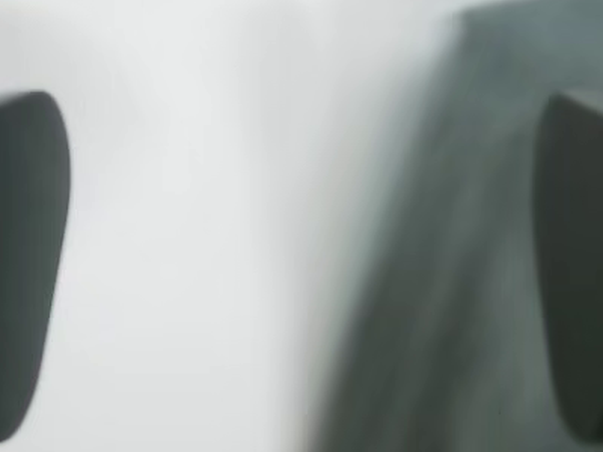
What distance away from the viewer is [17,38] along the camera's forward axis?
0.517 feet

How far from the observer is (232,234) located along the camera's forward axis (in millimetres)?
163

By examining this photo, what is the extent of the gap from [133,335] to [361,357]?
0.148ft

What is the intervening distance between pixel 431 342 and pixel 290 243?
0.036 m

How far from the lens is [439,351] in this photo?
6.66 inches

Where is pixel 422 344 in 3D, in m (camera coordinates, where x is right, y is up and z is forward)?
(0.025, -0.024, 0.169)

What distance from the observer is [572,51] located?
0.175 m

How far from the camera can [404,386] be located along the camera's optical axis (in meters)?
0.168

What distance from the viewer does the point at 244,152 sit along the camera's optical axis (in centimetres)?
16.4

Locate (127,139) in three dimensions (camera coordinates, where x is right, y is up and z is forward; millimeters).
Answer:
(-34, 17, 160)

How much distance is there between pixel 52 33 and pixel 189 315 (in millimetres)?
61

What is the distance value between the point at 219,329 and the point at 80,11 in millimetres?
68

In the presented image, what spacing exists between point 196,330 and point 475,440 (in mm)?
62

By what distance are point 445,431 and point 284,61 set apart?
8.3 cm

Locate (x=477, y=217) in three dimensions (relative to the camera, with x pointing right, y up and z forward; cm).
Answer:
(3.7, 0.2, 17.0)

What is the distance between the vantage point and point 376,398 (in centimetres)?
16.7

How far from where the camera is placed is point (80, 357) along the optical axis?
6.21 inches

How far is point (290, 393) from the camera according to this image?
16.4cm
